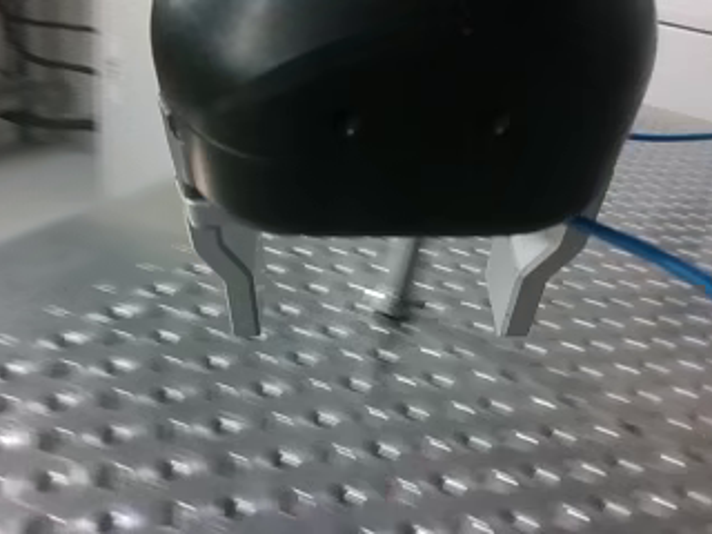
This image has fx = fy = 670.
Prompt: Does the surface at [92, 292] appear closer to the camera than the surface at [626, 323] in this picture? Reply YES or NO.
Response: YES.

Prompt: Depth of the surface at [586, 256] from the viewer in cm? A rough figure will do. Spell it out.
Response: Thirty-two centimetres.

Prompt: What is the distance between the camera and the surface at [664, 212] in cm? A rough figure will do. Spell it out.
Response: Thirty-nine centimetres.

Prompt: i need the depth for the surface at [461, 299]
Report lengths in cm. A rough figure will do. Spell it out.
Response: Twenty-seven centimetres.

